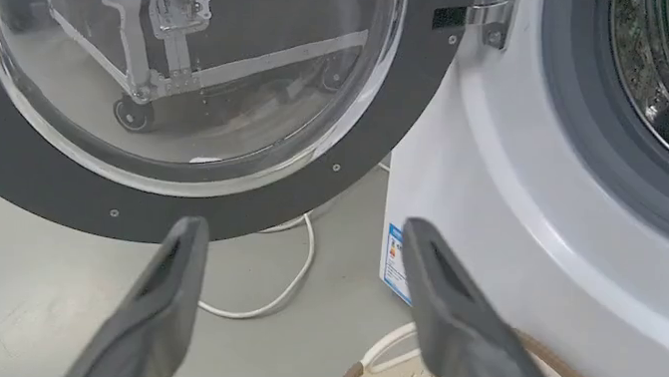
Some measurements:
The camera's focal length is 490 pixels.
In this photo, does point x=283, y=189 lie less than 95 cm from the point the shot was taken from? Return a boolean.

True

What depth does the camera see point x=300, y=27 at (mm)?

It's 338 mm away.

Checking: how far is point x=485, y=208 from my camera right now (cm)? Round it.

Its depth is about 52 cm.

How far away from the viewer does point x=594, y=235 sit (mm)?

447 mm, roughly.

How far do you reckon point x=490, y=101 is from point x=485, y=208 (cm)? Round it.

Just about 11 cm.

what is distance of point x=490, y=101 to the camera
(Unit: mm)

Its depth is about 495 mm.

